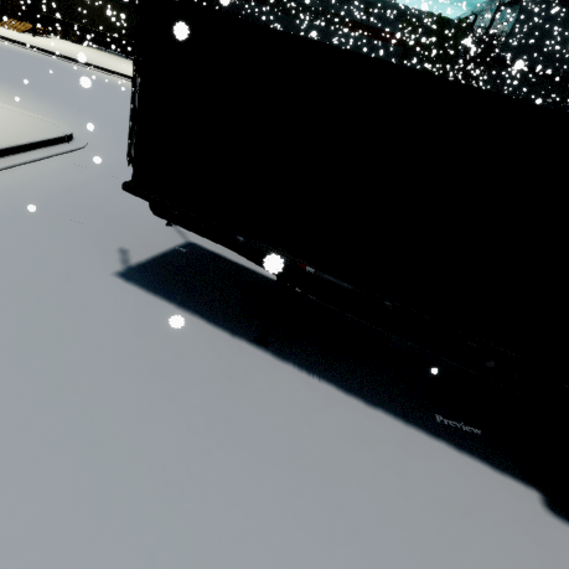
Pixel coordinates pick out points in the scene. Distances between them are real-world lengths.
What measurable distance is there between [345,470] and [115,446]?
94.5 inches

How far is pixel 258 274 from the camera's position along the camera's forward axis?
301 inches

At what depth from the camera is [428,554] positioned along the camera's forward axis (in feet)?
11.8

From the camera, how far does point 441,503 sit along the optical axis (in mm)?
4177

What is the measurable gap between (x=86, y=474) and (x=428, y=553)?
3255 mm

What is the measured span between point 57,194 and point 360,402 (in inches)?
289

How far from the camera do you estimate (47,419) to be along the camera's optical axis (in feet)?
11.7

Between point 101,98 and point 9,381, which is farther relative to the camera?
point 101,98

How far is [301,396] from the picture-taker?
197 inches

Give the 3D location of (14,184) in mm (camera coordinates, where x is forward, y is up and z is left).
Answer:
(8015, 2016, 5581)

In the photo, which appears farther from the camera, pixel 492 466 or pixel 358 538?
pixel 492 466

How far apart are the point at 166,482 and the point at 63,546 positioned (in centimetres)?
94

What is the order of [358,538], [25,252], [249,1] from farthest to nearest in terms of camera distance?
1. [249,1]
2. [25,252]
3. [358,538]

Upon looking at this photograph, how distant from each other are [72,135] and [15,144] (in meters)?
2.55

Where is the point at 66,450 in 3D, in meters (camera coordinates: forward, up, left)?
(3.36, -1.55, 2.02)

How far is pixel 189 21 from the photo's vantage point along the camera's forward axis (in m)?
4.62

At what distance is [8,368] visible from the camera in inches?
156

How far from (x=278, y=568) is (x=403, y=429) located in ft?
8.42

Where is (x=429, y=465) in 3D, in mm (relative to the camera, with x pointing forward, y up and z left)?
(4610, -2162, -1696)

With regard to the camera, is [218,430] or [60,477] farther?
[218,430]

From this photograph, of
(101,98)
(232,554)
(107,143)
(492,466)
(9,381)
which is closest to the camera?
(232,554)

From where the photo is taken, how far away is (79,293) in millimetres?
5482

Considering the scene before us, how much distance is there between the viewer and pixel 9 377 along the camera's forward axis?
386cm
